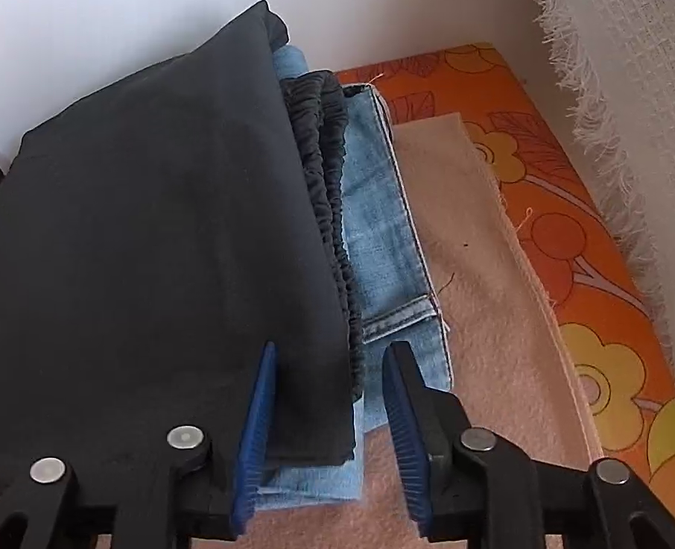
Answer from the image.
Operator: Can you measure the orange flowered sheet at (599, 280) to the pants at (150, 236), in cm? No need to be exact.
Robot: About 22 centimeters, straight-line.
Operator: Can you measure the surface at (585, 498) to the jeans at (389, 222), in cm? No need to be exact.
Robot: About 16 centimeters, straight-line.
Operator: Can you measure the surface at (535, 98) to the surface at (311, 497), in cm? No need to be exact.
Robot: About 30 centimeters, straight-line.
